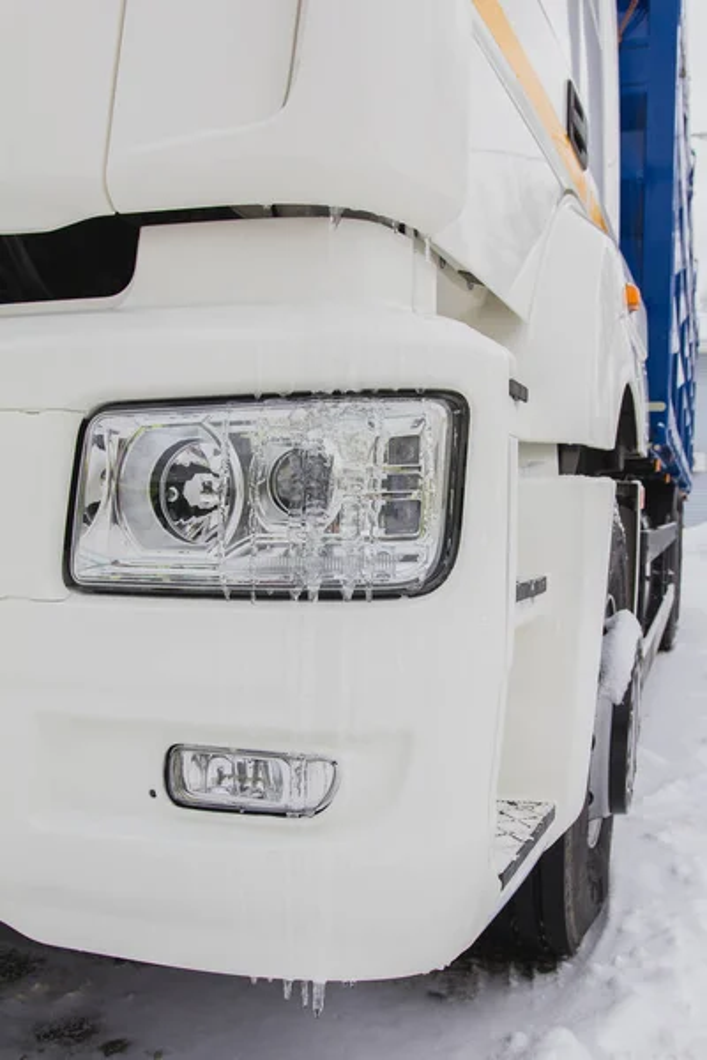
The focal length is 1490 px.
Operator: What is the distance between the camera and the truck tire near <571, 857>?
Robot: Approx. 8.2 feet
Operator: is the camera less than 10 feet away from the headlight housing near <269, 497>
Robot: Yes
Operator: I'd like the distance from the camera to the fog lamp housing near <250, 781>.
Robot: Approx. 5.6 feet
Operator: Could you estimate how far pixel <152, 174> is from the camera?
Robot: Approx. 5.7 feet
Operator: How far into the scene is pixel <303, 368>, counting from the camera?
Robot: Approx. 5.5 feet
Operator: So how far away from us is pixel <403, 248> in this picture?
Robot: Approx. 5.8 feet
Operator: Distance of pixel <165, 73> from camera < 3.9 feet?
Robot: No
